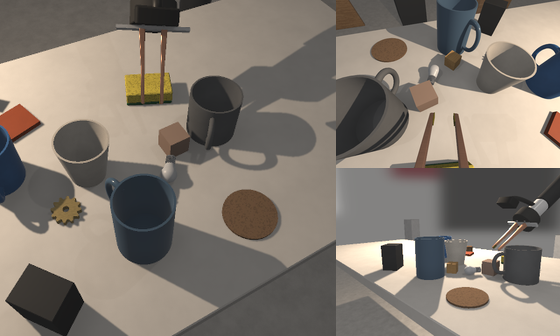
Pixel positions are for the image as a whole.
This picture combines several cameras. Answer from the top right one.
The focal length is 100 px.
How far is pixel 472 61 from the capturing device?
0.268m

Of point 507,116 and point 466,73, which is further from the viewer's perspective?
point 466,73

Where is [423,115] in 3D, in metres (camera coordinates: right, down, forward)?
(-0.049, 0.062, 0.189)

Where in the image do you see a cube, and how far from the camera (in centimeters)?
(424, 95), 16.7 centimeters

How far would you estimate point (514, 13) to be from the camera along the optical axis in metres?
0.427

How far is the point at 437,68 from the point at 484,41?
0.203m

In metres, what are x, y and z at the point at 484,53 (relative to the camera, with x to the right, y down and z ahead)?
(0.109, -0.092, 0.288)

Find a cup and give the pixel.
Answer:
[506,63]

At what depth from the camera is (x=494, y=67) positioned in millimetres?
149

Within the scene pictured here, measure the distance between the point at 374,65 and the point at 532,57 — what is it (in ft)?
1.091

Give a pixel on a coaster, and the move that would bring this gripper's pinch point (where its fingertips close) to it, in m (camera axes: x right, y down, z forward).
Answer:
[389,50], offset (-0.151, -0.132, 0.128)

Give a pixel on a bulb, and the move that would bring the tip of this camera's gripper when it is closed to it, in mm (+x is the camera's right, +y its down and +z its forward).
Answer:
(433,73), offset (-27, -65, 82)

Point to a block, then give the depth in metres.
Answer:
[452,60], 0.224 metres

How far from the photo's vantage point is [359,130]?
164mm

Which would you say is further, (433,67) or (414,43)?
(414,43)

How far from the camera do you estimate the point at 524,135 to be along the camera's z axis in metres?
0.187

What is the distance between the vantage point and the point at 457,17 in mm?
182

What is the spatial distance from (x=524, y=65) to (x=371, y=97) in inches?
11.27

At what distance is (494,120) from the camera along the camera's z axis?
196 millimetres

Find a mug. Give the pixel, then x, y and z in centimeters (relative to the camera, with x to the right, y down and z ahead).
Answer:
(367,113), at (-15.0, 5.5, 17.8)

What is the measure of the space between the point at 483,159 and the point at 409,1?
5.966ft

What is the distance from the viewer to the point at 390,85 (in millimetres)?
213

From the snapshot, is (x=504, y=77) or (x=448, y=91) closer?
(x=504, y=77)
